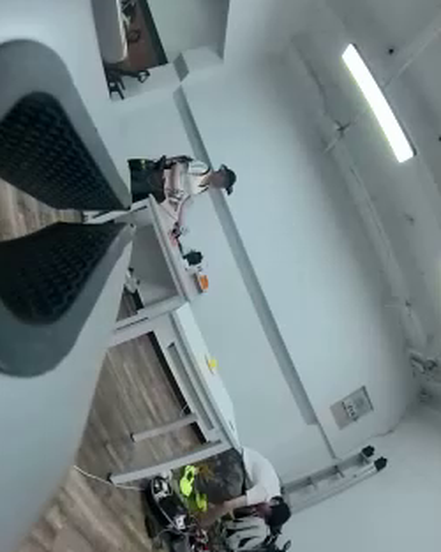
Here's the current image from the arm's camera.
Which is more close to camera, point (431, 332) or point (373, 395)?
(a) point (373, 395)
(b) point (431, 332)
b
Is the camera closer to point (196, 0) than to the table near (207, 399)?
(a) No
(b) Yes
a
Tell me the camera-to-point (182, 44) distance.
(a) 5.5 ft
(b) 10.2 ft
b
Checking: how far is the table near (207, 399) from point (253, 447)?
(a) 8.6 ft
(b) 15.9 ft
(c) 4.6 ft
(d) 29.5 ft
a
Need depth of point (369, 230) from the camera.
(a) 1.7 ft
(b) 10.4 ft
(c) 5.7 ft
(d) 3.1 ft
b
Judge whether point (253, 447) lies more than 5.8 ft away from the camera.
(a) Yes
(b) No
a
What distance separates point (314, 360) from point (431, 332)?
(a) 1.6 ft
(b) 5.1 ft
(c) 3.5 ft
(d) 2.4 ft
b
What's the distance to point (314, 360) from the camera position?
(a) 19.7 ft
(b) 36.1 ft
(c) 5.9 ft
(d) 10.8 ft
d
